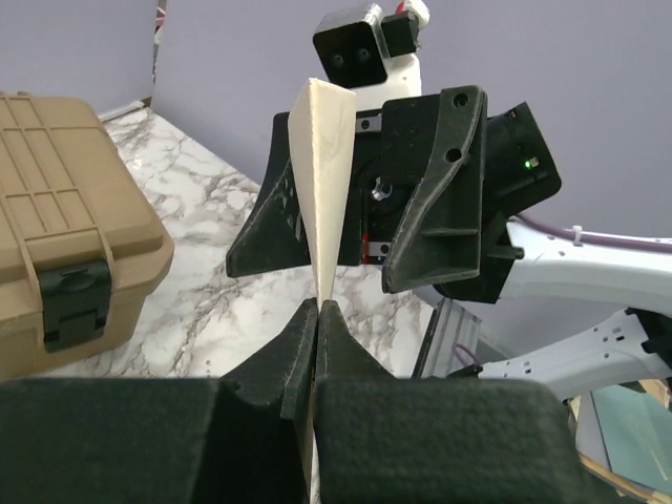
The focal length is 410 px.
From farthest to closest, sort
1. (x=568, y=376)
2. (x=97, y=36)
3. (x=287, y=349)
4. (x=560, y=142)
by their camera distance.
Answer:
1. (x=97, y=36)
2. (x=560, y=142)
3. (x=568, y=376)
4. (x=287, y=349)

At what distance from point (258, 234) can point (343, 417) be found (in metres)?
0.205

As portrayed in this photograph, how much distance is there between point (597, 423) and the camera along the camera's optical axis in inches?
30.12

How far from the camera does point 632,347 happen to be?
1.333ft

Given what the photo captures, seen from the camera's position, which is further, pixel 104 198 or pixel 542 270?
pixel 104 198

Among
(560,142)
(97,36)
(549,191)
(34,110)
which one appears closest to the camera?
(549,191)

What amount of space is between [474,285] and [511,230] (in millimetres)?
62

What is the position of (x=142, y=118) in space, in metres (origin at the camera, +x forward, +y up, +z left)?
(0.804, 0.274, 0.389)

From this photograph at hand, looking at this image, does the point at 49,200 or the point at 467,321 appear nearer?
the point at 49,200

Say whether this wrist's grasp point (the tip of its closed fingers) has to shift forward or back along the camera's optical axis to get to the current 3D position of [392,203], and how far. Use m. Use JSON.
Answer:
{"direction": "forward", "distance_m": 0.113}

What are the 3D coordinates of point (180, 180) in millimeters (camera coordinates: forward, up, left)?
(742, 139, 289)

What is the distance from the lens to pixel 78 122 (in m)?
0.417

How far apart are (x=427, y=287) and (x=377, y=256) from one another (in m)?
0.630

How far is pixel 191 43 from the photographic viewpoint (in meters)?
0.770

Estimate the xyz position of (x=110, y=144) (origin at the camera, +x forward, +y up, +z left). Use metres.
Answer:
(0.423, 0.117, 0.238)

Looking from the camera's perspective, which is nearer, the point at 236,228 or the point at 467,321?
the point at 236,228

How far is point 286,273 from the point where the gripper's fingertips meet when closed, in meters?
0.569

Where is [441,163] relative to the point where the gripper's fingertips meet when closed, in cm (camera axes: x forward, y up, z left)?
(5.5, 6.5, -5.7)

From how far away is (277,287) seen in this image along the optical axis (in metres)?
0.684

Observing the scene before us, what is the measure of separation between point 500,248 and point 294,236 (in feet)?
0.597

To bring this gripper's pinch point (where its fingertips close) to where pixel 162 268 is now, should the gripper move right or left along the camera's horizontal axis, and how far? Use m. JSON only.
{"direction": "left", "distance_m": 0.162}

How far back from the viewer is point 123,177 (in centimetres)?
39.7

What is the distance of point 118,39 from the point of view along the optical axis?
2.329 feet

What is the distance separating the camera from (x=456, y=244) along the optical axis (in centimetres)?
22.2

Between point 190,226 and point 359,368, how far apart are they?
654 mm

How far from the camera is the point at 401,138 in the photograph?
242 millimetres

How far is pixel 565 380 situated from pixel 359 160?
1.175 ft
